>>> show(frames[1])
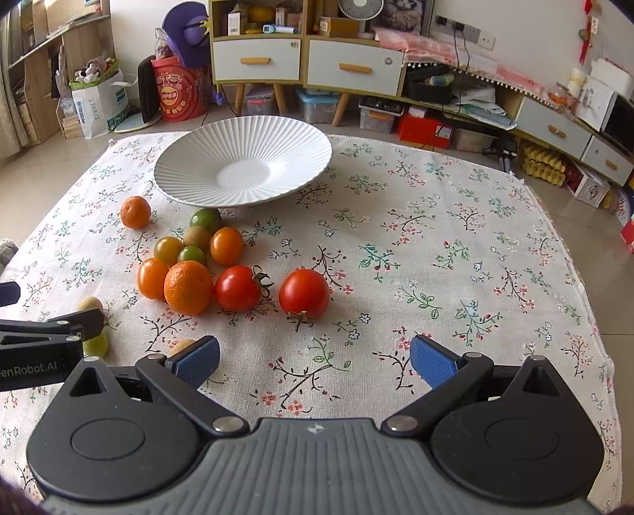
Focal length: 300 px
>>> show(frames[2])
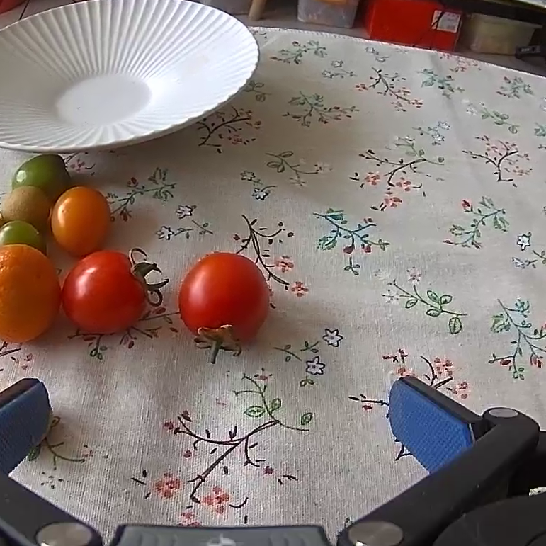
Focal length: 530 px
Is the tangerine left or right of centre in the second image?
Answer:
left
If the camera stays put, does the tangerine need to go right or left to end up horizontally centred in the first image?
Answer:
right
